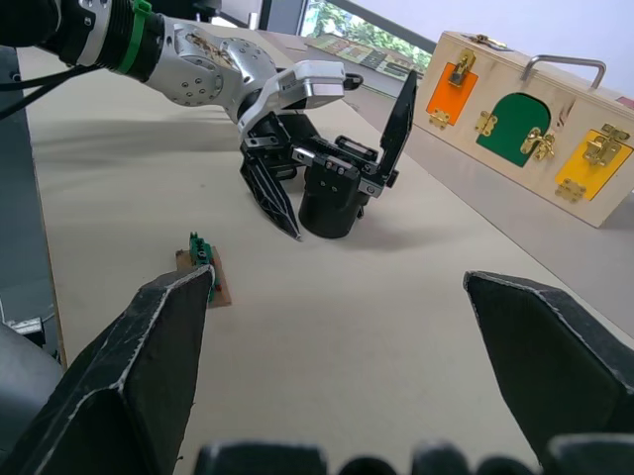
| closest between the spot at pixel (x=330, y=66) and the spot at pixel (x=150, y=165) | spot at pixel (x=330, y=66) |
| Euclidean distance the spot at pixel (x=281, y=106) to the spot at pixel (x=330, y=66) (centimetres) | 4.7 |
| estimated depth of the spot at pixel (x=154, y=284) (centimetres) | 8.0 |
| depth at the spot at pixel (x=127, y=199) (centimetres) | 28.6 |
| farther-by the spot at pixel (x=281, y=106) vs the spot at pixel (x=61, y=329) (centimetres) | 10.0 |
| the spot at pixel (x=333, y=298) depth (from camera) (centimetres) | 26.6 |
